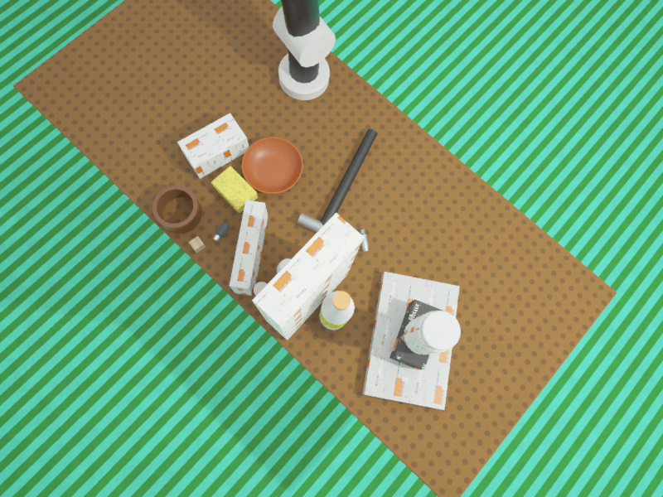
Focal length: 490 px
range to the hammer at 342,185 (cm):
109
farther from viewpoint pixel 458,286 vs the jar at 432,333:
pixel 458,286
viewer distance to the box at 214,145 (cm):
105
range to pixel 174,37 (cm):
119
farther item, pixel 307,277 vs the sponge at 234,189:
sponge at 234,189
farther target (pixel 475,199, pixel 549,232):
pixel 549,232
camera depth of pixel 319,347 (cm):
102
